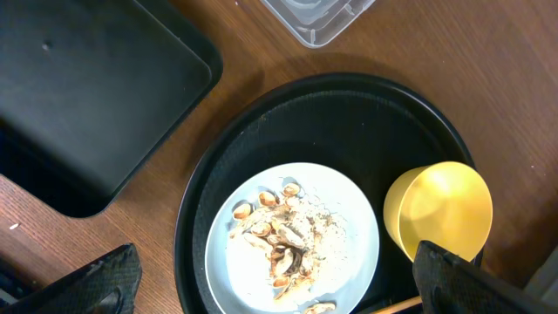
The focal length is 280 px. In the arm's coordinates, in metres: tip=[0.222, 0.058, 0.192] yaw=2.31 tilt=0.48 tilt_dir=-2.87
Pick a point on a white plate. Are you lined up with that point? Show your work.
White plate: pixel (235, 273)
Going straight down, the gripper lands at: (233, 184)
Error right in the image: about 0.004 m
Error up in the image: about -0.094 m
Image right, in the arm's axes = (cos(yaw), sin(yaw)) = (cos(2.31), sin(2.31)) = (-0.674, 0.739)
Image up, in the arm's axes = (-sin(yaw), cos(yaw)) = (-0.739, -0.674)
Move = error right * image right + error up * image up = 0.004 * (-0.674, 0.739) + (-0.094) * (-0.739, -0.674) = (0.067, 0.066) m
New position = tip + move = (0.222, 0.058) + (0.067, 0.066) = (0.289, 0.124) m
Distance to move = sqrt(0.067^2 + 0.066^2) = 0.094 m
Lined up (within 0.02 m)? 0.094 >= 0.02, so no
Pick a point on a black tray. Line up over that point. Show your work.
Black tray: pixel (347, 122)
Going straight down, the gripper lands at: (233, 184)
Error right in the image: about 0.126 m
Error up in the image: about 0.068 m
Image right, in the arm's axes = (cos(yaw), sin(yaw)) = (cos(2.31), sin(2.31)) = (-0.674, 0.739)
Image up, in the arm's axes = (-sin(yaw), cos(yaw)) = (-0.739, -0.674)
Move = error right * image right + error up * image up = 0.126 * (-0.674, 0.739) + 0.068 * (-0.739, -0.674) = (-0.135, 0.047) m
New position = tip + move = (0.222, 0.058) + (-0.135, 0.047) = (0.087, 0.105) m
Distance to move = sqrt((-0.135)^2 + 0.047^2) = 0.143 m
Lined up already (within 0.02 m)? 0.143 >= 0.02, so no
